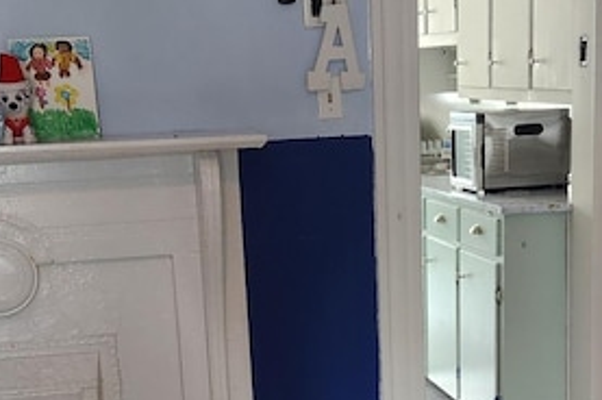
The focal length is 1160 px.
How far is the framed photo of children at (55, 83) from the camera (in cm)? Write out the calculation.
Edge pixels: (55, 37), (55, 143)
True span ≈ 27.7 cm
Apparent span = 143 − 37 = 106 px
Depth = focal length × true span ÷ apparent span = 1160 × 27.7 ÷ 106 = 303.1 cm
